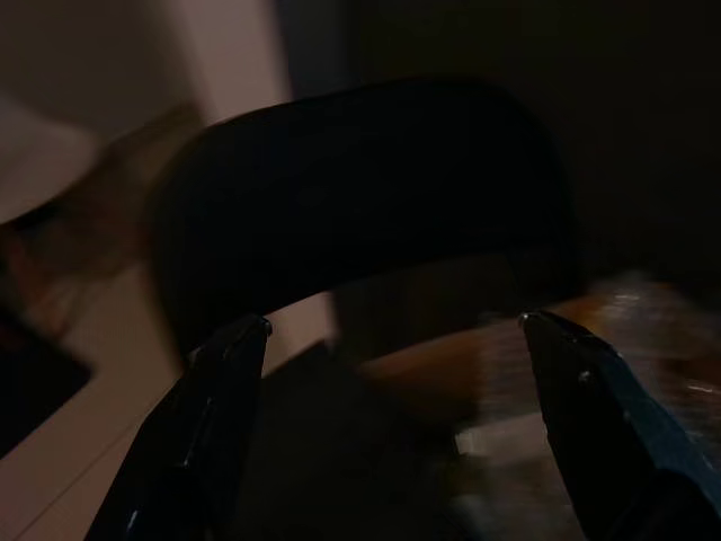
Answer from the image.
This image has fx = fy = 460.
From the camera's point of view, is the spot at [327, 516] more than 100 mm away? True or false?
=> True
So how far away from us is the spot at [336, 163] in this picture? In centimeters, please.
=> The camera is 38.2 cm from the spot at [336, 163].
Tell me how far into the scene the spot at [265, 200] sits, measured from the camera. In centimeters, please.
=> Close to 37.2 cm.
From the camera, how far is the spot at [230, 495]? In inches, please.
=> I'd say 3.1 in.
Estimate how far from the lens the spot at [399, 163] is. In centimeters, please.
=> Maybe 39.5 cm.
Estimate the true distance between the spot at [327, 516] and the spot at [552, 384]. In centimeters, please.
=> Roughly 19.6 cm in a straight line.
